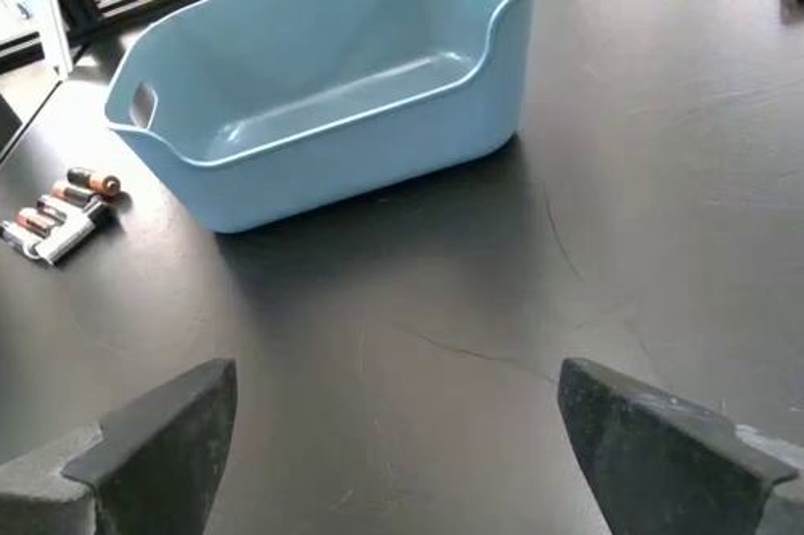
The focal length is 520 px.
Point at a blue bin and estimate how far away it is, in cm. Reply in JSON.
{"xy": [288, 103], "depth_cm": 36.7}
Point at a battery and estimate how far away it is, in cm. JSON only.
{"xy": [103, 183], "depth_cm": 34.8}
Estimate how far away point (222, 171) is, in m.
0.241
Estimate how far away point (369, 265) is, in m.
0.241
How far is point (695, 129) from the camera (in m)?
0.236
